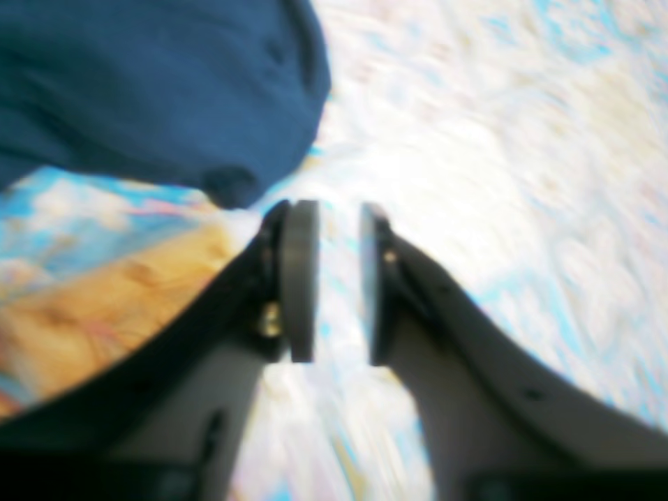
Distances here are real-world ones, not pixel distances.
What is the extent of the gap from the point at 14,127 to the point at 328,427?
0.17 meters

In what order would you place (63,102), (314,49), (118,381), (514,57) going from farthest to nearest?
(514,57)
(314,49)
(63,102)
(118,381)

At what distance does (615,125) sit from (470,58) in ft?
0.47

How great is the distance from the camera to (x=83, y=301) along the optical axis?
14.8 centimetres

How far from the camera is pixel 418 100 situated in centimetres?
22.5

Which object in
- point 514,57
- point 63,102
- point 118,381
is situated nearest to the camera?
point 118,381

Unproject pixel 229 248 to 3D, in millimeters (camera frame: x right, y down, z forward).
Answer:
(-47, -1, 172)

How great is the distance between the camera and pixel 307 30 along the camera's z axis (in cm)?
17.5

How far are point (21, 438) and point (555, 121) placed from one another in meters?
0.32

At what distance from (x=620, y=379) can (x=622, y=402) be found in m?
0.01

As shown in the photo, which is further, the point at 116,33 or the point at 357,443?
the point at 357,443

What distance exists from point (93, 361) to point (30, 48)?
11.4 cm

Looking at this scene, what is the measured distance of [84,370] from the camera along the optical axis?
145 millimetres

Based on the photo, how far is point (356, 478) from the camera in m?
0.18

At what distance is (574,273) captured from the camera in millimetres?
257

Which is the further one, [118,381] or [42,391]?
[42,391]

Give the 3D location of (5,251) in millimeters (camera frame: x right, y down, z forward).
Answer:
(-122, 0, 140)

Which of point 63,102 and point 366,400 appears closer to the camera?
point 63,102

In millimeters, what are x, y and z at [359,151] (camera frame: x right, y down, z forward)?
(14, -53, 205)

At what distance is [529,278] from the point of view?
24.1cm

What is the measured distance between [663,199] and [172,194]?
367mm

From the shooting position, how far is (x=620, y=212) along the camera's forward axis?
0.28 m

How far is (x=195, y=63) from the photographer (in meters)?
0.15
